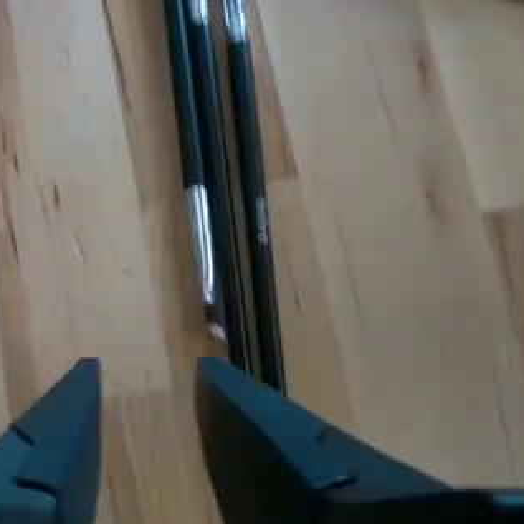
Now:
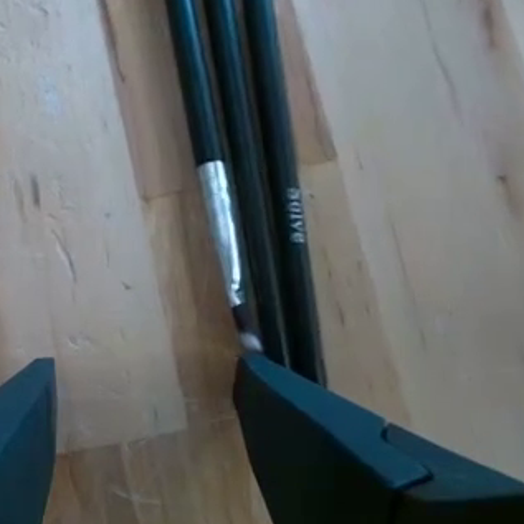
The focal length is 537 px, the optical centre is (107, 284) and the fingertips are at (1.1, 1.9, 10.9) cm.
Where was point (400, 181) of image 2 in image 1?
[348, 195]
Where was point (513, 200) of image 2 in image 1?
[437, 213]
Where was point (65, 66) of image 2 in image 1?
[83, 98]
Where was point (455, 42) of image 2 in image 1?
[396, 85]
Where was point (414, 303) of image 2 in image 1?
[355, 294]
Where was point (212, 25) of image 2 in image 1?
[196, 71]
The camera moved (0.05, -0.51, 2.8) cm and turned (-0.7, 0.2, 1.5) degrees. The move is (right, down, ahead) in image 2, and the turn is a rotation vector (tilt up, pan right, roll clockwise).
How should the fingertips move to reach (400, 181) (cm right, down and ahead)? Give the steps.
Match in image 1: (348, 195)
Lens distortion: small
With the camera's turn undone = (348, 195) rotated by (0.7, -0.2, -1.5) degrees = (344, 182)
Shift in x = 344 - 400 = -56 px
Pixels from centre = 344 - 107 = 237 px
Depth = (focal length × move right - pixels from centre × move ahead) / shift = (537 × 0.05 - 237 × 2.8) / (-56) = (26.85 - 663.6) / (-56) = -636.75 / (-56) = 11.4 cm
Right of the camera = (x - centre x) × depth / focal length = (400 - 107) × 11.4 / 537 = 6.2 cm
Down from the camera = (y - centre y) × depth / focal length = (181 - 284) × 11.4 / 537 = -2.2 cm
From the fingertips = (right, down, depth) - fingertips = (6.2, -2.2, 11.4) - (1.1, 1.9, 10.9) = (5.1, -4.1, 0.5) cm
Between the fingers? no
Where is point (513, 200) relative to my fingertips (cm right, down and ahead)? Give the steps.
Match in image 1: (437, 213)
Lens distortion: small
With the camera's turn undone = (437, 213) rotated by (0.7, -0.2, -1.5) degrees = (433, 198)
Shift in x = 433 - 513 = -80 px
Pixels from centre = 433 - 107 = 326 px
Depth = (focal length × move right - pixels from centre × move ahead) / shift = (537 × 0.05 - 326 × 2.8) / (-80) = (26.85 - 912.8) / (-80) = -885.95 / (-80) = 11.1 cm
Right of the camera = (x - centre x) × depth / focal length = (513 - 107) × 11.1 / 537 = 8.4 cm
Down from the camera = (y - centre y) × depth / focal length = (200 - 284) × 11.1 / 537 = -1.7 cm
From the fingertips = (right, down, depth) - fingertips = (8.4, -1.7, 11.1) - (1.1, 1.9, 10.9) = (7.3, -3.6, 0.2) cm
Between the fingers? no
